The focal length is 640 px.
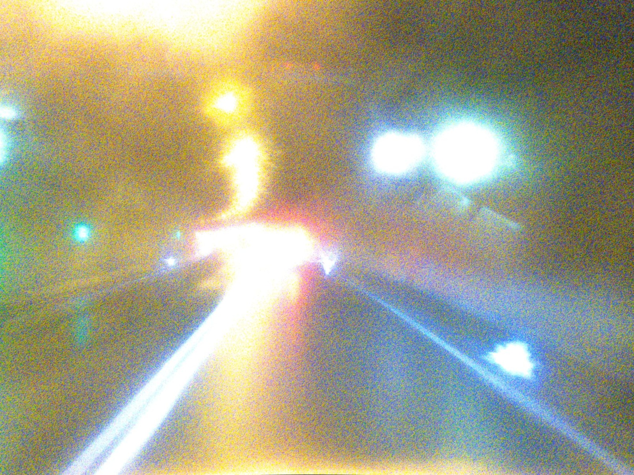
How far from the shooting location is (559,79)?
355 inches

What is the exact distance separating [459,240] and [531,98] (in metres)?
5.22

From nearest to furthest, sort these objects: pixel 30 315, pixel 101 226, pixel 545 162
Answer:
pixel 545 162 → pixel 30 315 → pixel 101 226

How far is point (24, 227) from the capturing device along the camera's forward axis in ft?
50.5

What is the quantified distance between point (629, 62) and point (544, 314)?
3.75 meters

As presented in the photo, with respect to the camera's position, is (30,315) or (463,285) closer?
(30,315)

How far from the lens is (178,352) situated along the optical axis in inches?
305

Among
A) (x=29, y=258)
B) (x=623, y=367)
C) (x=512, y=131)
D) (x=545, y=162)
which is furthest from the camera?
(x=29, y=258)

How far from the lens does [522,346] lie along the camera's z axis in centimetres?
824

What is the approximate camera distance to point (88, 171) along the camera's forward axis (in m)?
20.6

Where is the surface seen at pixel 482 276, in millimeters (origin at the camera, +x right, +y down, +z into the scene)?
(3271, 736, 12736)

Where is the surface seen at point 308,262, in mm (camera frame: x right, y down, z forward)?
(-382, 1097, 29320)

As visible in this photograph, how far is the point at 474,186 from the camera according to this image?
13.6 meters

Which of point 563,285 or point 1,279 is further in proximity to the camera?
point 1,279

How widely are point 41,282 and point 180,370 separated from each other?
1046 cm

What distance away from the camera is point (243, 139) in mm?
23670

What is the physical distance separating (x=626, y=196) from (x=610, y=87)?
4.19 feet

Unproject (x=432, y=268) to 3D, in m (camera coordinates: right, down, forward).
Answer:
(3.15, 0.81, 17.54)

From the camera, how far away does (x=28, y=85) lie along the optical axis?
1436 cm

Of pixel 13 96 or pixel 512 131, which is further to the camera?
pixel 13 96

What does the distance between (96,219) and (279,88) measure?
8.99 meters

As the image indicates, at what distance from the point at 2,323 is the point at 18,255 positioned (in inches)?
205

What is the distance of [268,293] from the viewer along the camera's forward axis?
29.2 m
